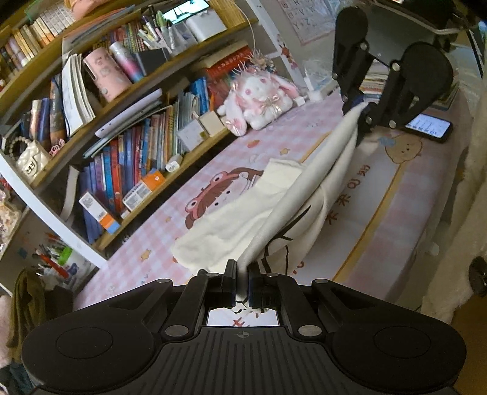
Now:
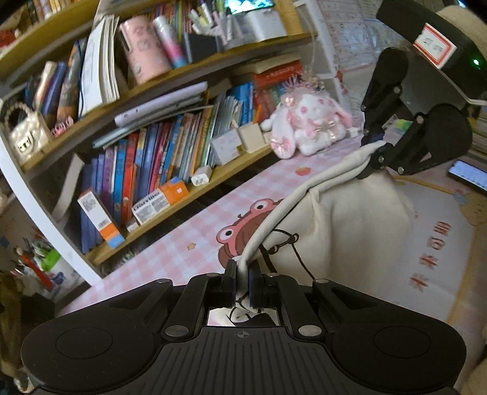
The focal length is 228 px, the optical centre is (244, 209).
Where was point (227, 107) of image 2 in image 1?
[186, 102]
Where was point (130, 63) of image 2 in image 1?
[99, 88]
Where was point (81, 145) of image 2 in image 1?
[74, 158]
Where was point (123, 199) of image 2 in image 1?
[114, 194]
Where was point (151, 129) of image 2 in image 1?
[127, 134]
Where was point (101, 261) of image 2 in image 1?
[104, 246]
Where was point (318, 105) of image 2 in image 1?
[260, 84]
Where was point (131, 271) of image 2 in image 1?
[127, 249]
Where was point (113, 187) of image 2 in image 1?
[105, 185]
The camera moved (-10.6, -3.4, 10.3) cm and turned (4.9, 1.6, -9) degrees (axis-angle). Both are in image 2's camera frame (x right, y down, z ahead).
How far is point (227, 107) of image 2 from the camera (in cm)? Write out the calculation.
In image 1: (186, 102)
Lens distortion: too large to triangulate
Depth ~ 58.1 cm
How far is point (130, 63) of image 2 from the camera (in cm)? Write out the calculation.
In image 1: (99, 88)
Lens distortion: too large to triangulate
Depth ~ 36.9 cm
